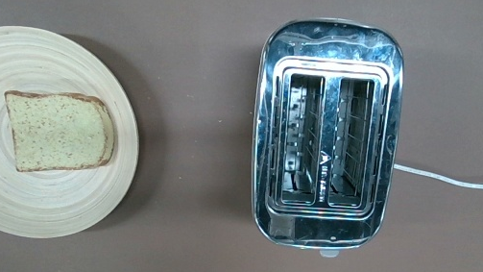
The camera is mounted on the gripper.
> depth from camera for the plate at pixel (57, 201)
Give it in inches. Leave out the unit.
22.1
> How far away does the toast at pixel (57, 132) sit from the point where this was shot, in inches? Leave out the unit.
20.7
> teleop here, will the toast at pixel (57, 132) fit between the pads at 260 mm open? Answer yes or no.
yes
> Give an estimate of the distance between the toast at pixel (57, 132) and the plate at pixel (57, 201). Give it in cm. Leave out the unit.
10.9
